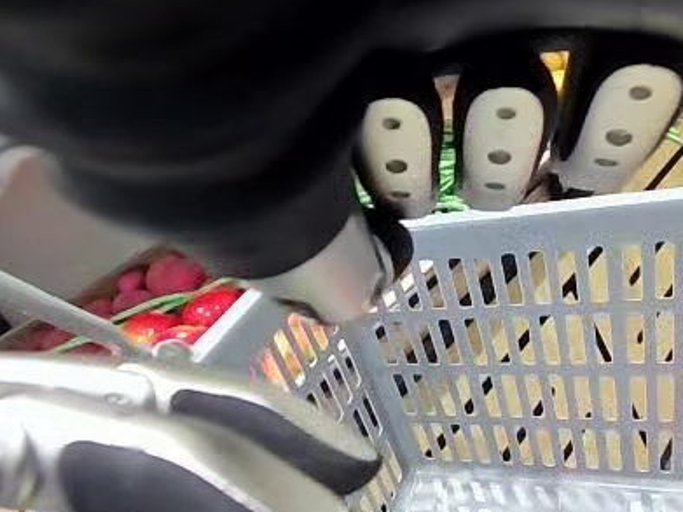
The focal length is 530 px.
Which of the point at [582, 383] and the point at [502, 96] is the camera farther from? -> The point at [582, 383]
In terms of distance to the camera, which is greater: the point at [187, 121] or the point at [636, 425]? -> The point at [636, 425]
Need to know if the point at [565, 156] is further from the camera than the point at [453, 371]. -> Nope
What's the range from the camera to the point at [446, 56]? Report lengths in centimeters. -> Approx. 7.6 centimeters
